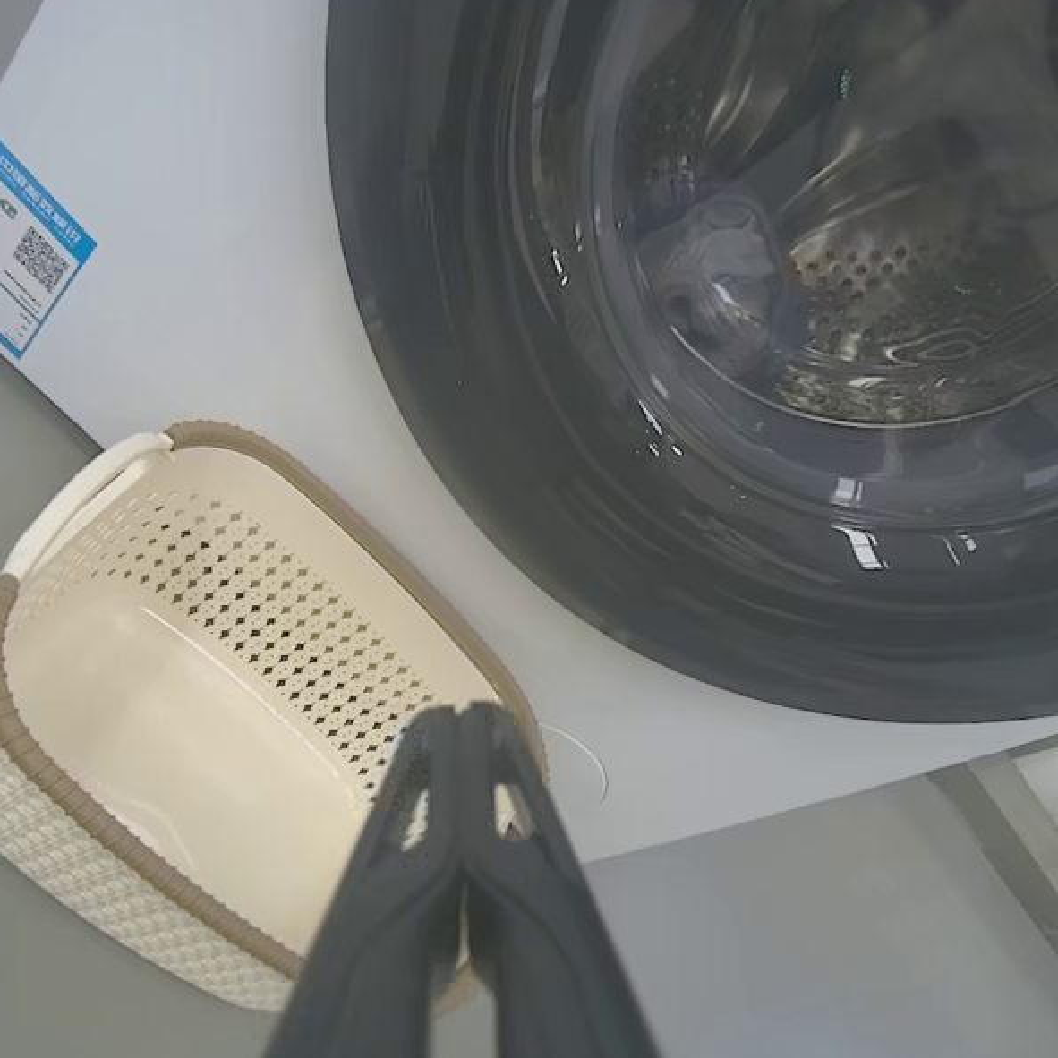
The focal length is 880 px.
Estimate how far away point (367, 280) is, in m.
0.369
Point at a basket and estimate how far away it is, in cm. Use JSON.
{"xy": [219, 643], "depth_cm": 53.9}
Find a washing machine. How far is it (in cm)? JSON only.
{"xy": [942, 342], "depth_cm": 38.4}
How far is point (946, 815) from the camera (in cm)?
149.9
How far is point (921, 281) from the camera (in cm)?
37.3
